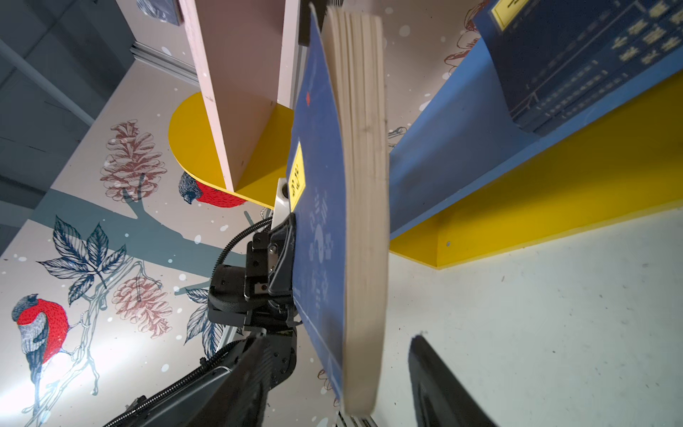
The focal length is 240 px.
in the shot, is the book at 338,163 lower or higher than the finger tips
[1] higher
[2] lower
[1]
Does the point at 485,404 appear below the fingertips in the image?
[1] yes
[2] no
[1]
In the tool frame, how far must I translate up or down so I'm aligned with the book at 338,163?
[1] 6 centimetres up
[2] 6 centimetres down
[1]
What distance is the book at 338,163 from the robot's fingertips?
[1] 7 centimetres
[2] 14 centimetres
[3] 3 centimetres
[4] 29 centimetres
[1]
